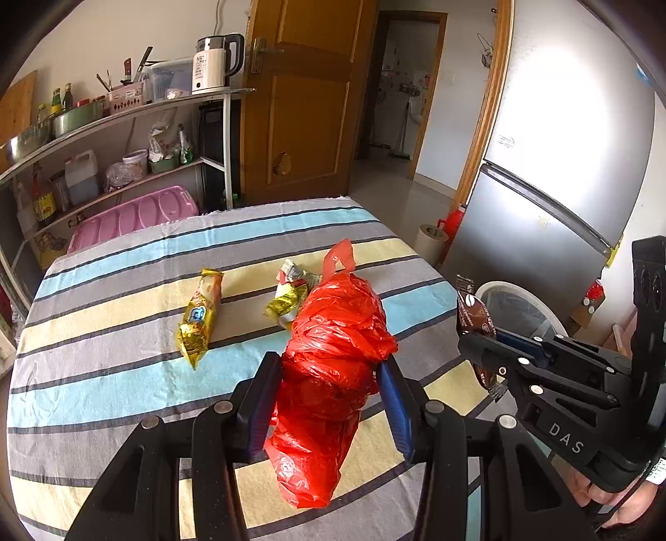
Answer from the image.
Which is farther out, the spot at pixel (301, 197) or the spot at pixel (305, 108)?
spot at pixel (301, 197)
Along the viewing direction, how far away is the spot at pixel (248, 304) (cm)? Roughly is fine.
24
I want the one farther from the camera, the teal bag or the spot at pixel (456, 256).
Not found.
